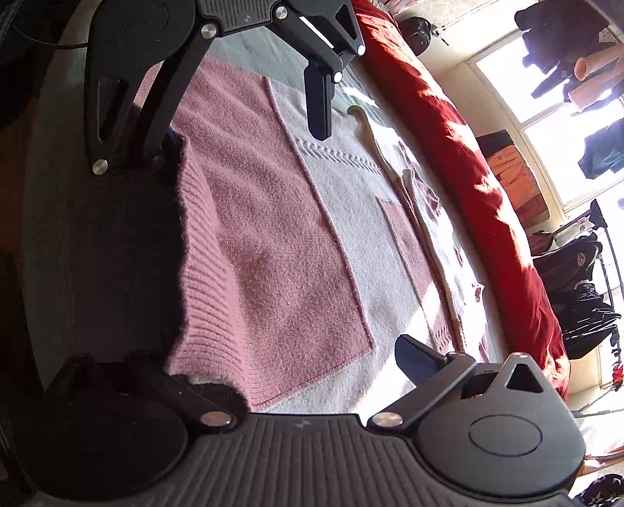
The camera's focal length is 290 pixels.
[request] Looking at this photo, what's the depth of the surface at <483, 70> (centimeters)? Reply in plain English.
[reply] The surface at <483, 70> lies at roughly 177.0 centimeters from the camera.
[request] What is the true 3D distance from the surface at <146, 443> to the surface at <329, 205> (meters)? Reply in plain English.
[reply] The distance of the surface at <146, 443> from the surface at <329, 205> is about 0.234 meters.
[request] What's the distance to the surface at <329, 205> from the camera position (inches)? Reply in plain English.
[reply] Seen from the camera, the surface at <329, 205> lies at a depth of 9.9 inches.
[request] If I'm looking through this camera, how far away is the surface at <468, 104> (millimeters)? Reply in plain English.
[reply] From the viewpoint of this photo, the surface at <468, 104> is 1913 millimeters away.
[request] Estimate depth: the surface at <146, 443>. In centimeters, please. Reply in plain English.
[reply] The camera sees the surface at <146, 443> at a depth of 4.4 centimeters.
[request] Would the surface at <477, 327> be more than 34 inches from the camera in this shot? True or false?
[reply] False
